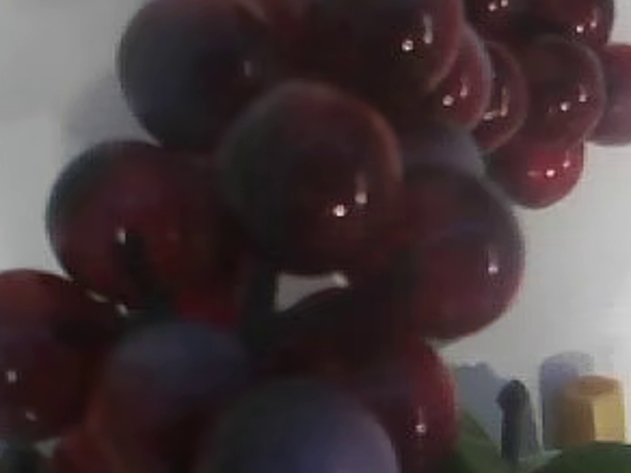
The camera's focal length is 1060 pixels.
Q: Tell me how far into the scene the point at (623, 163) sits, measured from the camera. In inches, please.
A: About 8.4 in from the camera.
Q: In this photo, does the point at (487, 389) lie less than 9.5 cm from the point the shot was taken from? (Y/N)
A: N
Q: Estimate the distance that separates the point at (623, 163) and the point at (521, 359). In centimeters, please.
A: 4.4 cm or so.
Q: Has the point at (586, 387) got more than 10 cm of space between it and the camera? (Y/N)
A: Y
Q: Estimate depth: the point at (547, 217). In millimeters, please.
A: 211 mm, roughly.
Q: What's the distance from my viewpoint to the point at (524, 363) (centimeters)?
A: 21.6 cm.
